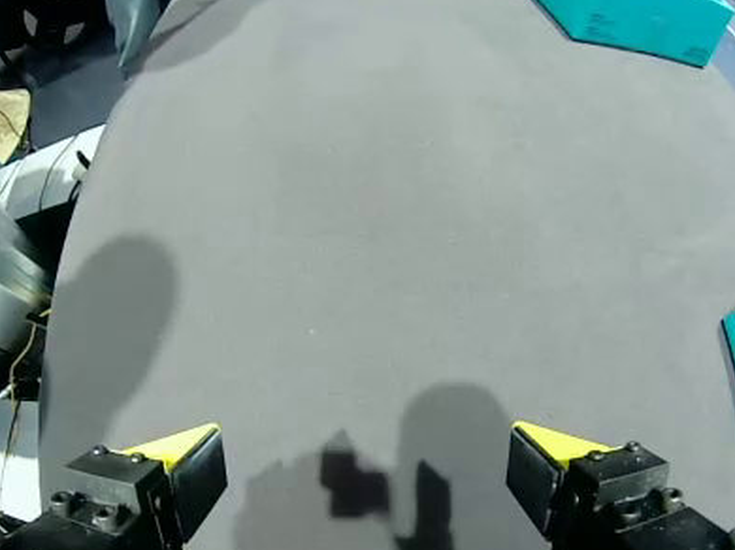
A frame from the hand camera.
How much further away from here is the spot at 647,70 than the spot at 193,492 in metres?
Roughly 0.325 metres farther from the camera.
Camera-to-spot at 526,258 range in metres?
0.289 metres.
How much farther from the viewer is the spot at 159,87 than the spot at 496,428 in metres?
The spot at 159,87 is 0.179 metres farther back.
